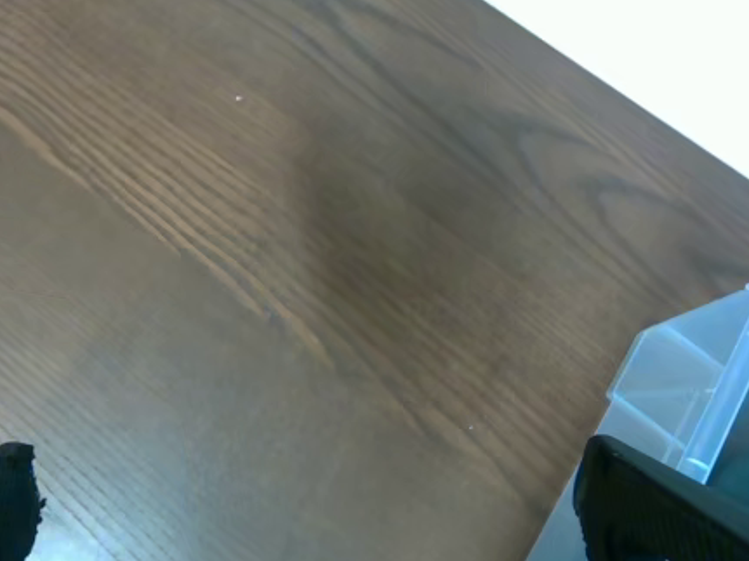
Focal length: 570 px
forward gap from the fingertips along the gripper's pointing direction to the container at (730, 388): 0.159 m
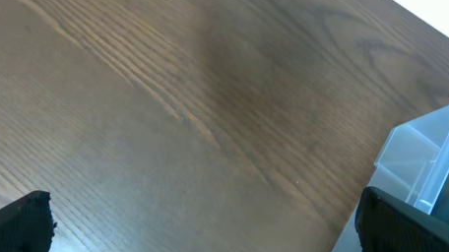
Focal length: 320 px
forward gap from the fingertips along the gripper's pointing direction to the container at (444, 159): 0.163 m
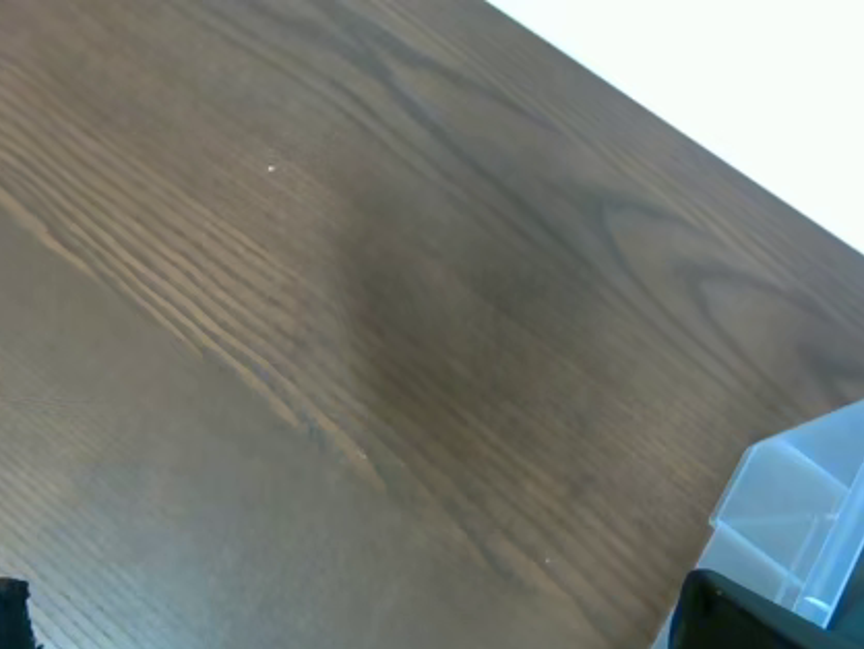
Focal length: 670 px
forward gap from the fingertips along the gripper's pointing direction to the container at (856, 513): 0.159 m
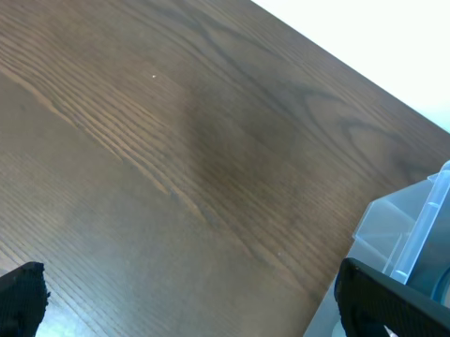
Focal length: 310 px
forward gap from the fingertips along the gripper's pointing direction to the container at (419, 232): 0.163 m
